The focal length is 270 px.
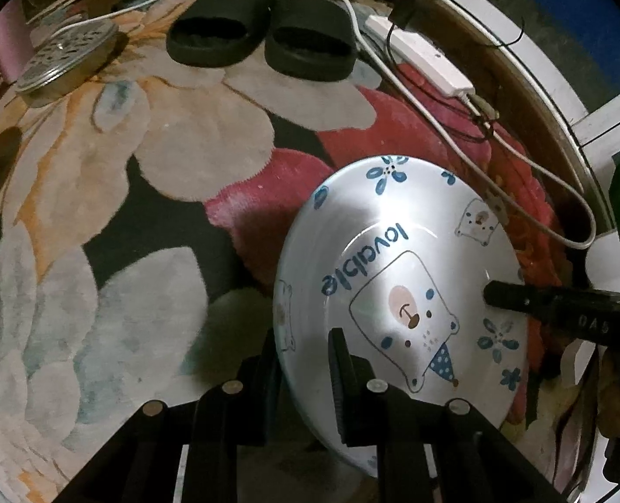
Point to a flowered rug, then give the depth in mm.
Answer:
(91, 247), 134 mm

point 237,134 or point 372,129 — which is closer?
point 237,134

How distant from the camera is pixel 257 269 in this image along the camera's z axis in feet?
0.53

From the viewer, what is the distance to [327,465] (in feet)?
0.44

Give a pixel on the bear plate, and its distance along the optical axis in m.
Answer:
[397, 256], 0.157 m

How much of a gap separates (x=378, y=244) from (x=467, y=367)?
0.11 m

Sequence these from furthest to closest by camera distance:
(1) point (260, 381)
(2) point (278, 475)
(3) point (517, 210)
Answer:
1. (3) point (517, 210)
2. (2) point (278, 475)
3. (1) point (260, 381)

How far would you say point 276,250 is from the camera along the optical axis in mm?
170

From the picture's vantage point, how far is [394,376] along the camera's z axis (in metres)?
0.13

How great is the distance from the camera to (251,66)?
215 mm

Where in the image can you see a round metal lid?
(65, 63)

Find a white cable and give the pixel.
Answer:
(419, 109)

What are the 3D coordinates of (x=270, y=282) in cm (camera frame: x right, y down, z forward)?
(-2.4, 1.9, 16.3)

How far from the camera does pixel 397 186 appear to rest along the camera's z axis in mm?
152

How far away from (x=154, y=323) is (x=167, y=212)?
0.07 m

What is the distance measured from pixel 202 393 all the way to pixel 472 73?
0.64 m

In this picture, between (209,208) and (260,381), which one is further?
(209,208)

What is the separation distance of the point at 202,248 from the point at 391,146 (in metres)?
0.19

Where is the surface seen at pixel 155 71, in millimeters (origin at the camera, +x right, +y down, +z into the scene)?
(-148, -178, 185)

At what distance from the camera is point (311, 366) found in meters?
0.12

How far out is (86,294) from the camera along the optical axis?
12.5 cm
